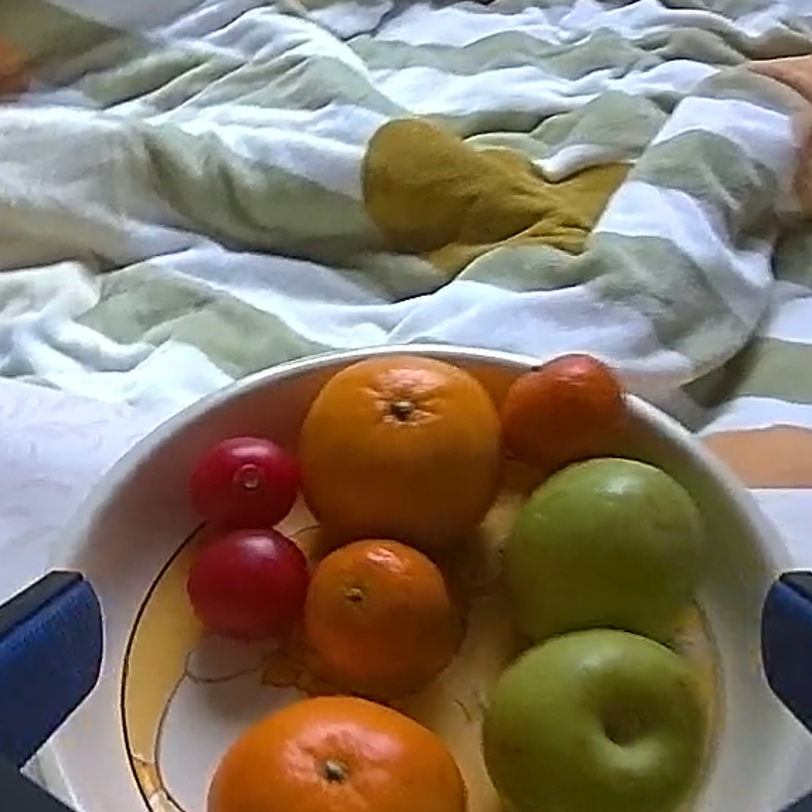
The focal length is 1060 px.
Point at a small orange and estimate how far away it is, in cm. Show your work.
Location: (381, 616)
Edges: (306, 601), (462, 638)
Span in pixels = √((462 − 306)² + (638 − 601)²) = 160 px
Actual span ≈ 4.1 cm
Distance = focal length × actual span ÷ span in pixels = 1060 × 4.1 ÷ 160 = 27.2 cm
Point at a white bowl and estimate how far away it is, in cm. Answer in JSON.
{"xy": [741, 532], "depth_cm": 27.5}
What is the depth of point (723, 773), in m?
0.239
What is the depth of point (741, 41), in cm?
88.6
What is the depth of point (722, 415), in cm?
59.2
